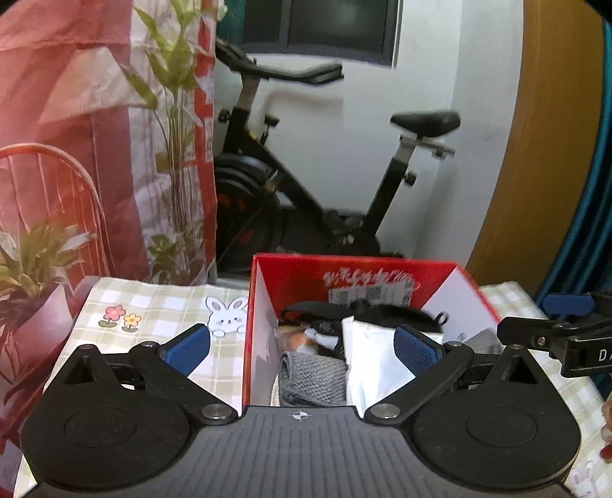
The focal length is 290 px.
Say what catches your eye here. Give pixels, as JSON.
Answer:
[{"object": "red box", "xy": [264, 307]}]

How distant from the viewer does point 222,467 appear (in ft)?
0.138

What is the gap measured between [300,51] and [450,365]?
1411 millimetres

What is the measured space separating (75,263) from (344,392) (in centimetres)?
48.7

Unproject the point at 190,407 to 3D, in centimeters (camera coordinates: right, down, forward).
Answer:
(-2.7, 3.7, 6.0)

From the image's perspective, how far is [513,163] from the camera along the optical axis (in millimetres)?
559

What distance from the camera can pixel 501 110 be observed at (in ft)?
2.082

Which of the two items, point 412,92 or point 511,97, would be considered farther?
point 412,92

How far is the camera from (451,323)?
14.30 inches

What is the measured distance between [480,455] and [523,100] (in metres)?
0.812

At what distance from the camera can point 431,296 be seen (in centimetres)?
42.1

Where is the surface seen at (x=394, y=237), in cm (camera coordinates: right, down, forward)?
(46.5, -10.6, 137.7)

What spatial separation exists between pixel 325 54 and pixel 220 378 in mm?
1338

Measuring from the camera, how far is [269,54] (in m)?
1.043

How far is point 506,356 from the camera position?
7.5cm

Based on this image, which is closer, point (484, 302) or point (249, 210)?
point (484, 302)

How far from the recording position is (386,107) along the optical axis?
1.059 metres

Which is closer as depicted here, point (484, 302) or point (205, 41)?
point (484, 302)
